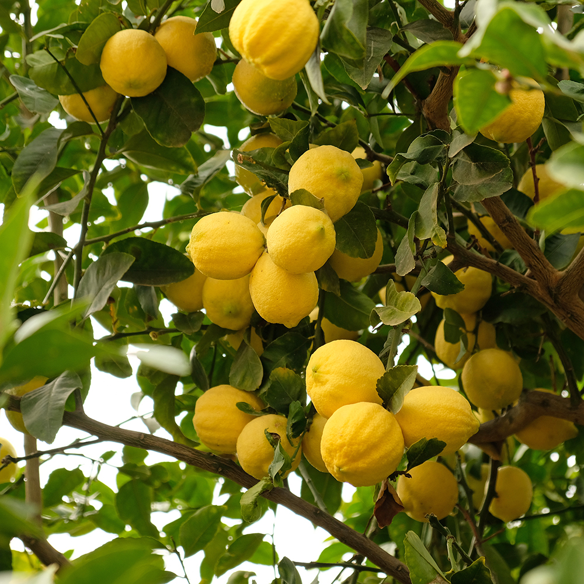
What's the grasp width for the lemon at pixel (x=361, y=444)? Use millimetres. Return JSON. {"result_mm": 65}
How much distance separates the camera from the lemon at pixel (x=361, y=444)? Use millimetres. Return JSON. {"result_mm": 725}
